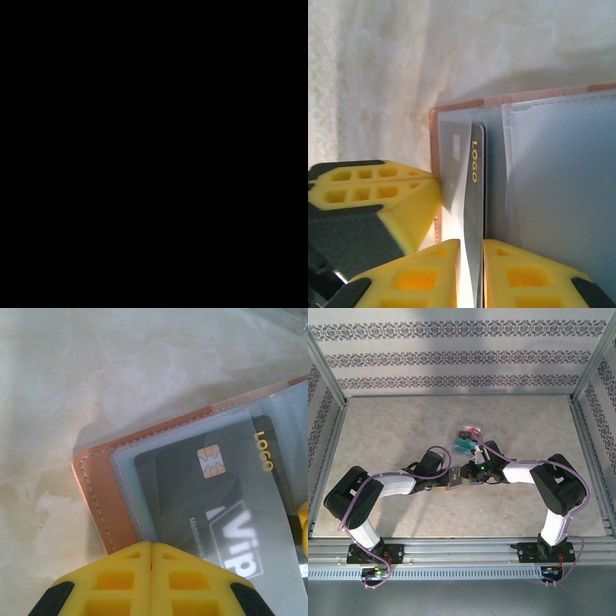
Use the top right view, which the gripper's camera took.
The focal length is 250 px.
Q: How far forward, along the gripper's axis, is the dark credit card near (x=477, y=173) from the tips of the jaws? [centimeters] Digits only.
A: 3.2
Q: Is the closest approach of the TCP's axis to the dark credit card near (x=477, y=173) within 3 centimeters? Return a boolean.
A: True
